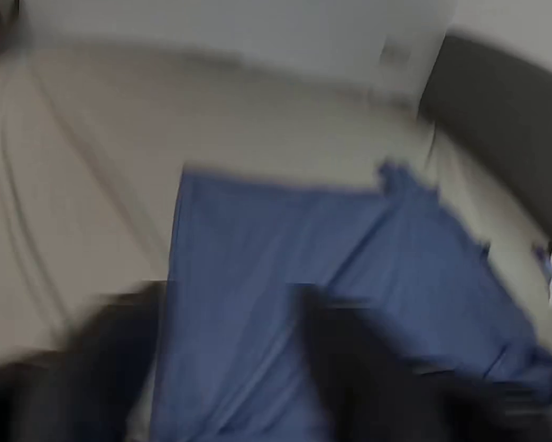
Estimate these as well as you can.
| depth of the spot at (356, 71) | 1.386 m |
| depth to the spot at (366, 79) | 1.350 m |
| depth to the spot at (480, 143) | 1.135 m |
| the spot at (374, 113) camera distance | 1.011 m |
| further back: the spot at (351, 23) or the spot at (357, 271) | the spot at (351, 23) |
